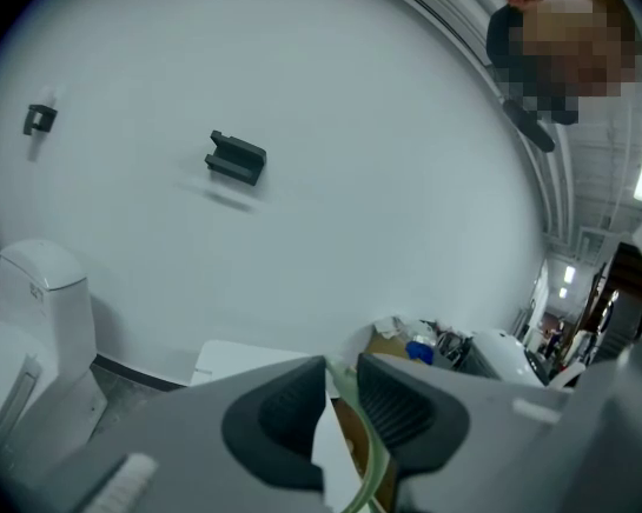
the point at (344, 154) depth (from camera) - 0.613 meters
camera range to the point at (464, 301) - 0.985 meters
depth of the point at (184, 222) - 0.534 meters
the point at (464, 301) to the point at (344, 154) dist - 1.214 meters
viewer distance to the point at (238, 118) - 0.501 meters
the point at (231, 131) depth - 0.507 meters
